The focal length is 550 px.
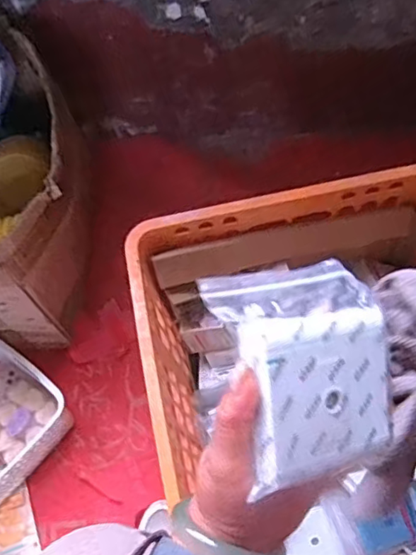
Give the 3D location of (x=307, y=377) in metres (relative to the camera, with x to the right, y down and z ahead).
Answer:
(0.053, 0.054, 0.282)

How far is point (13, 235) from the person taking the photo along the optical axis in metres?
0.736

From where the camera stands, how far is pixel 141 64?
0.968 meters

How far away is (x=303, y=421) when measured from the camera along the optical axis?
28.0cm

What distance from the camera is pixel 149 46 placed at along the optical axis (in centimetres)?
93.8

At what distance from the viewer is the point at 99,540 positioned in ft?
1.227

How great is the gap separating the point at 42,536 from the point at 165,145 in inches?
26.68

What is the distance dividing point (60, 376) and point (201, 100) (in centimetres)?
52.2

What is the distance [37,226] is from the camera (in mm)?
761

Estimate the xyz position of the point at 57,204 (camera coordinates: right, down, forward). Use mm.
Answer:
(-186, -80, 772)

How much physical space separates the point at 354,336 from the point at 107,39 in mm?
762

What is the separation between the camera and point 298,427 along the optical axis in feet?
0.914

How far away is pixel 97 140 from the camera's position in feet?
3.674

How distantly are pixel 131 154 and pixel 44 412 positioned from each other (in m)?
0.448

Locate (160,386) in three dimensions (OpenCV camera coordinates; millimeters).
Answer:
(-50, 123, 599)

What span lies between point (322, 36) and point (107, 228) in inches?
17.67

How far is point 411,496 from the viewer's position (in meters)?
0.698

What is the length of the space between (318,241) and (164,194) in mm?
375
